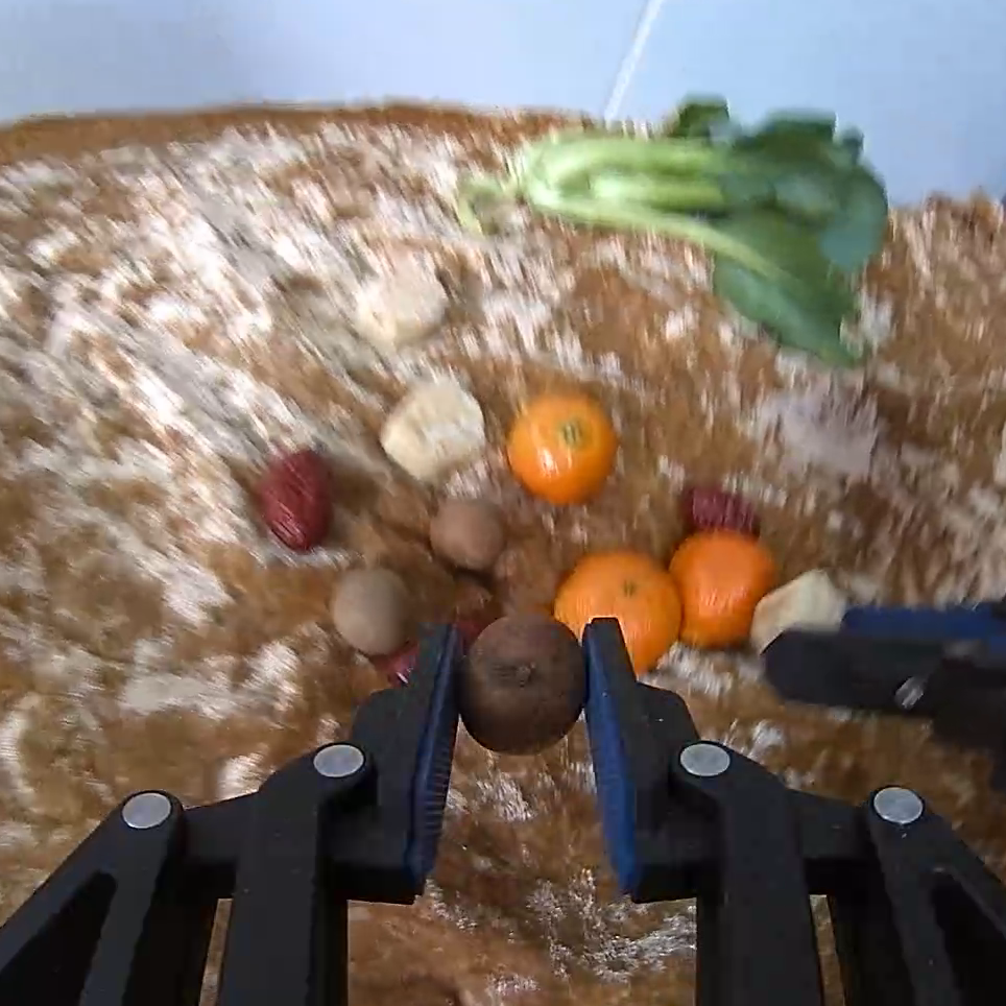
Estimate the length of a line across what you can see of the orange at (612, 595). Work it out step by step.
Physical span ≈ 3.5 cm
Edges: (572, 571), (678, 636)
Span in the image = √((678 − 572)² + (636 − 571)²) = 124 px
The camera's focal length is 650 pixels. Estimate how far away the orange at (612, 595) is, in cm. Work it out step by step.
Depth = focal length × physical span / span in the image = 650 × 3.5 / 124 = 18.3 cm
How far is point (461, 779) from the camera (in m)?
0.15
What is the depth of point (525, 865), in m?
0.14
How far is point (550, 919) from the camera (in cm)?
12.9
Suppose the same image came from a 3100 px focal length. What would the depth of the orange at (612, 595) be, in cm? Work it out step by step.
Depth = focal length × physical span / span in the image = 3100 × 3.5 / 124 = 87.5 cm
